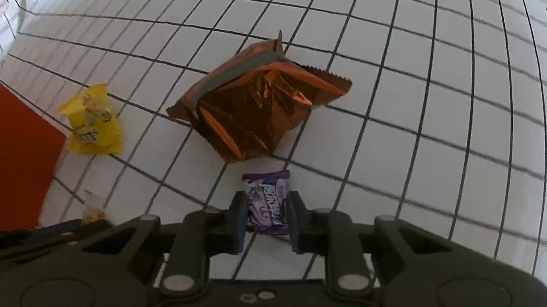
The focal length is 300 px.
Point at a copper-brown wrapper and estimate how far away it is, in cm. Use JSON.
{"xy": [244, 106], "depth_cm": 16.6}
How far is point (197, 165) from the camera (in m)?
0.199
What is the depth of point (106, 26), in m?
0.305
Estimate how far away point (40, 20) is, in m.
0.378
